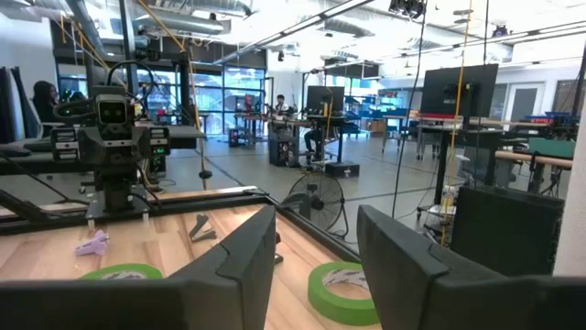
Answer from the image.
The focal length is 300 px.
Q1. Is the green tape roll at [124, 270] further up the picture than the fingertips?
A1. No.

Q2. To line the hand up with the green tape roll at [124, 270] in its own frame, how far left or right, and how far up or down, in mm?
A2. Move 255 mm left and 242 mm down.

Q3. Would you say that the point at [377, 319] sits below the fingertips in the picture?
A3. Yes.

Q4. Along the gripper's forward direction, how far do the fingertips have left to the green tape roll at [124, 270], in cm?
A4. Roughly 25.8 cm.

